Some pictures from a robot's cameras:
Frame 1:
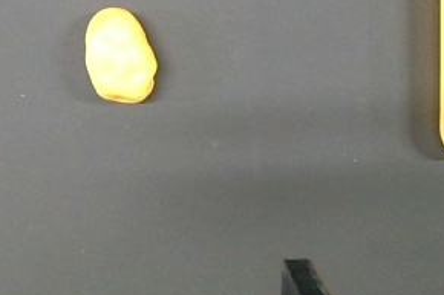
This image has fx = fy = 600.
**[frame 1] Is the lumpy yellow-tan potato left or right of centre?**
Left.

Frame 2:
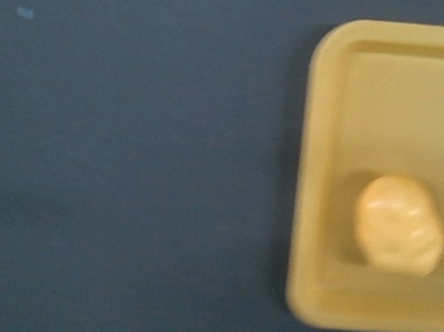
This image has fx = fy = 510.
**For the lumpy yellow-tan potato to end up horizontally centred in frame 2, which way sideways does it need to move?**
Left.

